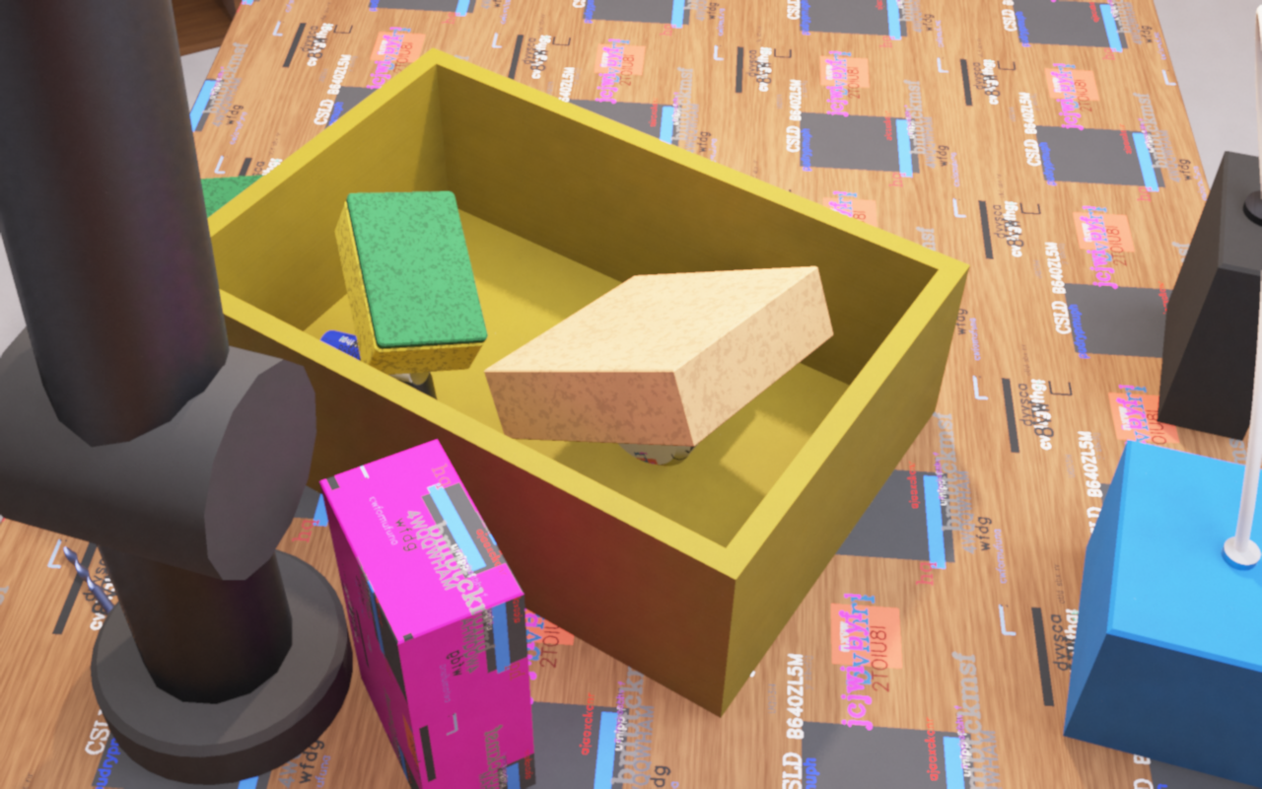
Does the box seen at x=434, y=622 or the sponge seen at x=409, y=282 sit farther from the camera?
sponge
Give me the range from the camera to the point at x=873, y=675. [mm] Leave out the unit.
798
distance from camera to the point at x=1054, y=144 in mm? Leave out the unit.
1116
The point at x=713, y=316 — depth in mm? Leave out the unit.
782
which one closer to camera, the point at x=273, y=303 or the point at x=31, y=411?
point at x=31, y=411
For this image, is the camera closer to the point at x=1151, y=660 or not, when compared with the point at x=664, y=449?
yes
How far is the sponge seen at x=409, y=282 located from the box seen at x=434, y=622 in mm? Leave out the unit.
276
